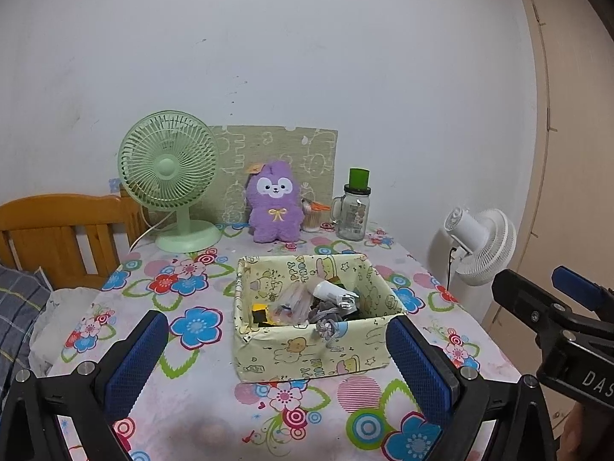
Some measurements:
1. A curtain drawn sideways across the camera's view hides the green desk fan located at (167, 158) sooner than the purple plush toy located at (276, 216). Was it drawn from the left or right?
Left
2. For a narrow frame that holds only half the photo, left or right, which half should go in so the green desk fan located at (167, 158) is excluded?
Right
